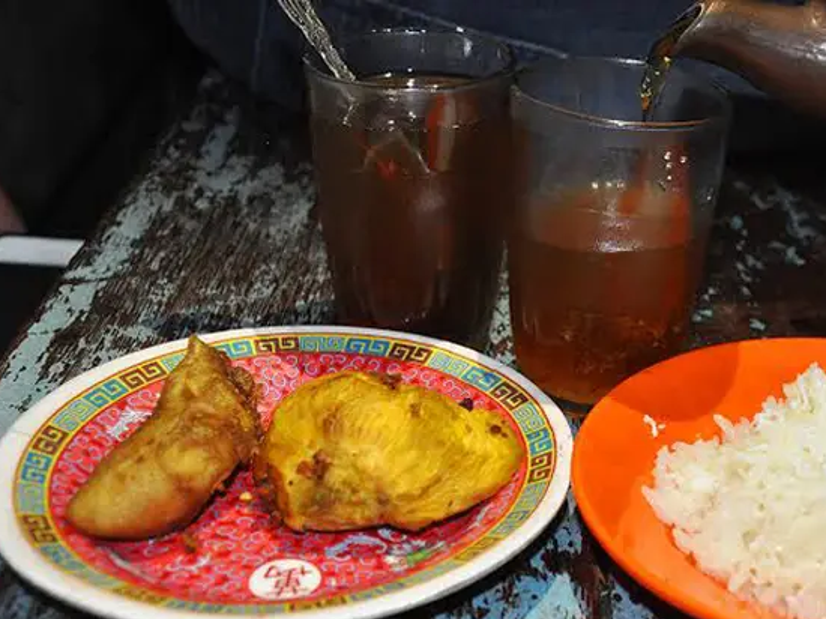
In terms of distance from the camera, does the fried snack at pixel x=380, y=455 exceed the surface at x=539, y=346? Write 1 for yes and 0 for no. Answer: 0
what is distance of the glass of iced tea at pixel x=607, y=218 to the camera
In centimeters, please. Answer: Estimated at 60.4 centimeters.
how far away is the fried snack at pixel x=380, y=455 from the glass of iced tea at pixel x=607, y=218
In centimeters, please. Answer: Roughly 13.0 centimeters in a straight line.
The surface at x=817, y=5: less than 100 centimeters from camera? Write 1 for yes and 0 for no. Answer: 1
